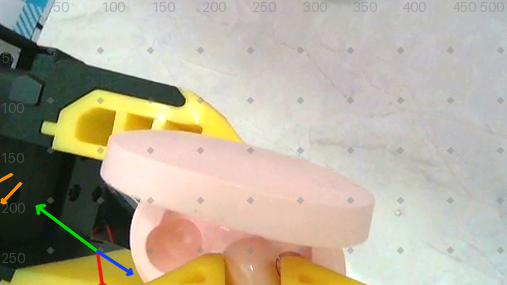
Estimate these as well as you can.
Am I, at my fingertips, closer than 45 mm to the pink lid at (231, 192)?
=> yes
